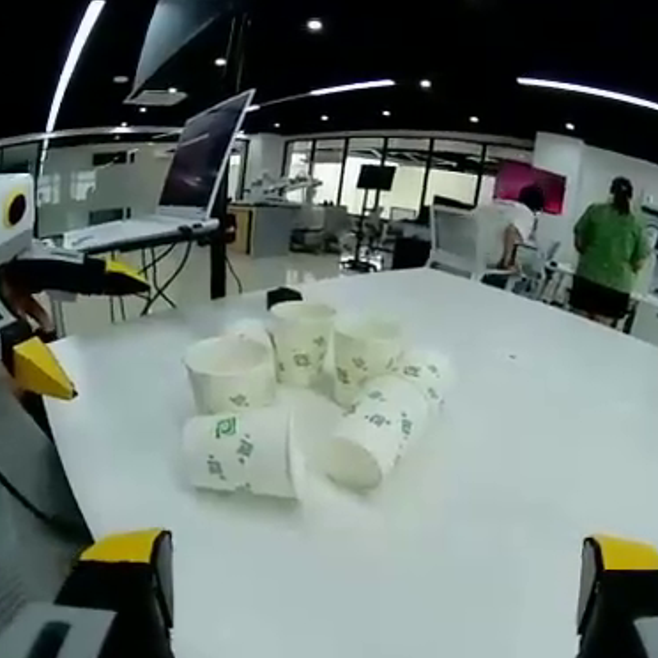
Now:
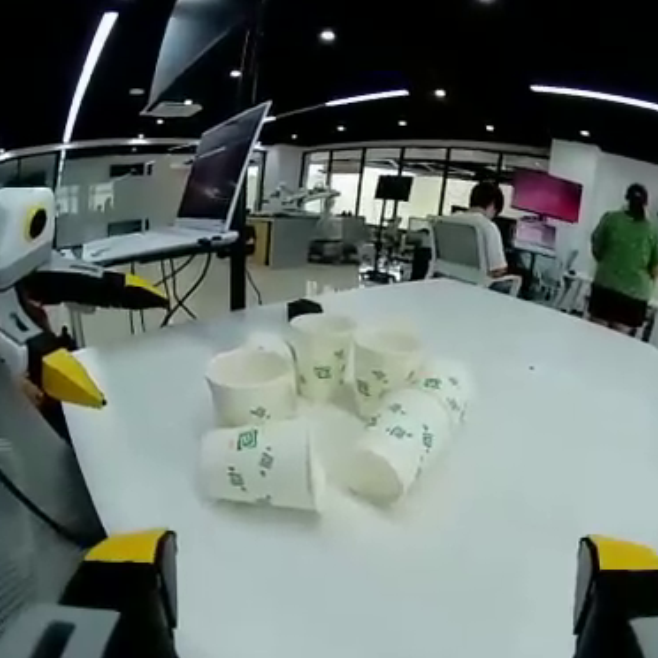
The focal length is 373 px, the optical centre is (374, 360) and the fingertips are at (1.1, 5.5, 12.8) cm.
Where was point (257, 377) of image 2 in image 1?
[236, 365]
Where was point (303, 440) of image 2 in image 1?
[282, 428]
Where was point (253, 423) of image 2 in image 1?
[232, 411]
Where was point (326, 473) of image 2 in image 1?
[305, 460]
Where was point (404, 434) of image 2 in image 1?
[383, 421]
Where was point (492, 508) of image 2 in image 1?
[474, 497]
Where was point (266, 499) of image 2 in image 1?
[245, 487]
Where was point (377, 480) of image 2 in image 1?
[356, 467]
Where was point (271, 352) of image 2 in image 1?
[251, 340]
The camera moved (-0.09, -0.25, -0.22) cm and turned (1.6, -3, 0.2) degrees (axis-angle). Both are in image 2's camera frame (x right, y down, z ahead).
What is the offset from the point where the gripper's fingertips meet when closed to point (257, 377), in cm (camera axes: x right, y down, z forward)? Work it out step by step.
In image 1: (236, 365)
Lens distortion: small
With the camera's turn undone = (236, 365) rotated by (-1.6, 3, -0.2) degrees = (258, 376)
Parallax in x = 258 - 257 = 1 px, too small to triangulate
Estimated depth ≈ 31.4 cm
Right of the camera ≈ -10.3 cm
Down from the camera ≈ 1.5 cm
From the fingertips = (right, down, depth) - fingertips = (-10.3, 1.5, 31.4) - (1.1, 5.5, 12.8) = (-11.4, -4.0, 18.6) cm
Between the fingers? no
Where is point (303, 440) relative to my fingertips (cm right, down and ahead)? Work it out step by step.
In image 1: (282, 428)
Lens distortion: small
With the camera's turn undone = (282, 428) rotated by (-1.6, 3, -0.2) degrees = (302, 438)
Parallax in y = 438 - 440 = -2 px, too small to triangulate
Estimated depth ≈ 24.2 cm
Right of the camera ≈ -4.8 cm
Down from the camera ≈ 5.4 cm
From the fingertips = (right, down, depth) - fingertips = (-4.8, 5.4, 24.2) - (1.1, 5.5, 12.8) = (-5.9, -0.1, 11.4) cm
Between the fingers? no
